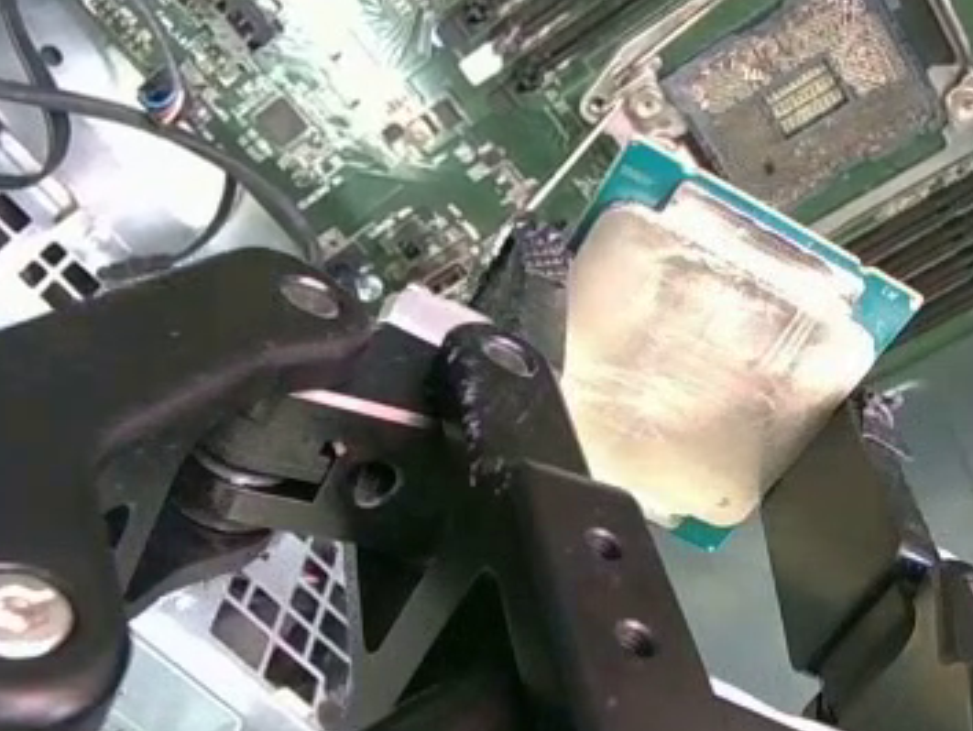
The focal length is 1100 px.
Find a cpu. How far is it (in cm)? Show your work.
Location: (705, 347)
Endpoints: (567, 275), (816, 425)
Size in pixels = √((816 − 567)² + (425 − 275)²) = 291 px
Actual size ≈ 4.1 cm
Distance = focal length × actual size ÷ size in pixels = 1100 × 4.1 ÷ 291 = 15.5 cm
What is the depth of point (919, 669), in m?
0.109
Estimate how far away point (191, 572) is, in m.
0.095
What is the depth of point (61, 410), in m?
0.076
